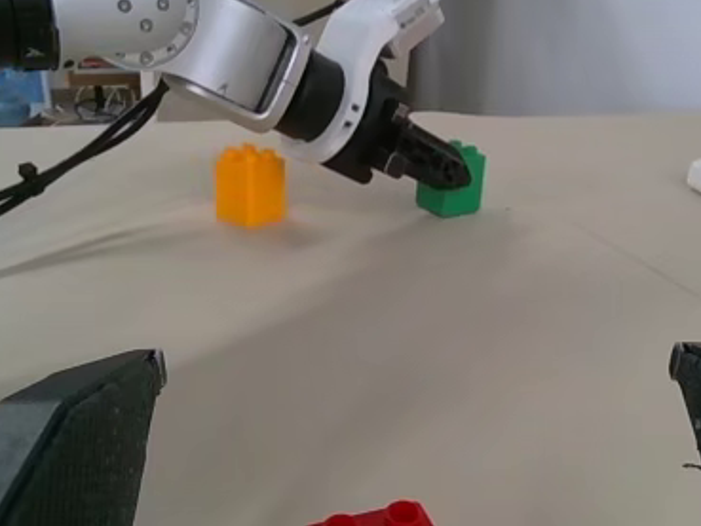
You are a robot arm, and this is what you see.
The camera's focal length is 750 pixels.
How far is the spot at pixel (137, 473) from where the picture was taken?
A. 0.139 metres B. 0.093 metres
B. 0.093 metres
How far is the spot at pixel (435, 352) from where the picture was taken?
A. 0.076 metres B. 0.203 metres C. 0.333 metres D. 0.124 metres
C. 0.333 metres
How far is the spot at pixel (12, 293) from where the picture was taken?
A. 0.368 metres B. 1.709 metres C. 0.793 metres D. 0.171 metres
A. 0.368 metres
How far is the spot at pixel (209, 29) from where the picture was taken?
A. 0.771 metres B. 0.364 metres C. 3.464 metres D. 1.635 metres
B. 0.364 metres
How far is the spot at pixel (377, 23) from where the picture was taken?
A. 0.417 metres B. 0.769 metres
A. 0.417 metres
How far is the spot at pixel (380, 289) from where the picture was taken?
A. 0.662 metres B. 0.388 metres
B. 0.388 metres
